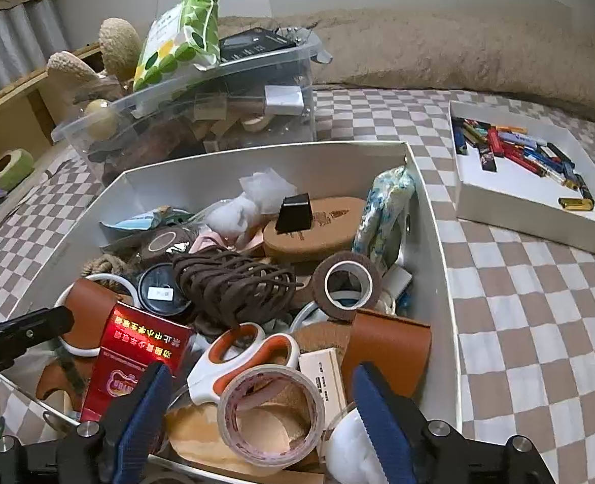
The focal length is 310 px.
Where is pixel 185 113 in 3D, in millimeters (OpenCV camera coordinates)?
(-133, -164, 349)

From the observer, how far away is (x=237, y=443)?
0.111 m

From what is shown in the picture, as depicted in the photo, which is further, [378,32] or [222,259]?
[378,32]

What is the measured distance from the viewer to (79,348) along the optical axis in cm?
18.4

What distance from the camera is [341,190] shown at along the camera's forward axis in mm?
291

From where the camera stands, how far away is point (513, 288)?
0.843ft

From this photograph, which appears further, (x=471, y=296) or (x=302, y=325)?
(x=471, y=296)

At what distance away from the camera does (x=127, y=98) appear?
297 millimetres

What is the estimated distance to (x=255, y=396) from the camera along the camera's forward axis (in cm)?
13.7

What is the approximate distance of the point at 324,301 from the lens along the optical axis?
0.589 feet

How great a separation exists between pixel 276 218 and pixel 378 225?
0.359ft

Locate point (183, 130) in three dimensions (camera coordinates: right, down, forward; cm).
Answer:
(-14.0, -14.6, 36.4)

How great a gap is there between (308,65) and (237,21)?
0.730 metres

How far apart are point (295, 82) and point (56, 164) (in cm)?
73.0

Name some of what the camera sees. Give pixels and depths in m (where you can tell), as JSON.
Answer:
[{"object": "tape roll", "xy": [272, 415], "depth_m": 0.135}, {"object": "white box", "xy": [439, 260], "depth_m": 0.152}, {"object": "bedcover", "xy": [540, 316]}]

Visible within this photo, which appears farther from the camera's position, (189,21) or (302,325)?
(189,21)

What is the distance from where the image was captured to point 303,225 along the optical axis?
25.0 cm

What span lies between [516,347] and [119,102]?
47.4cm
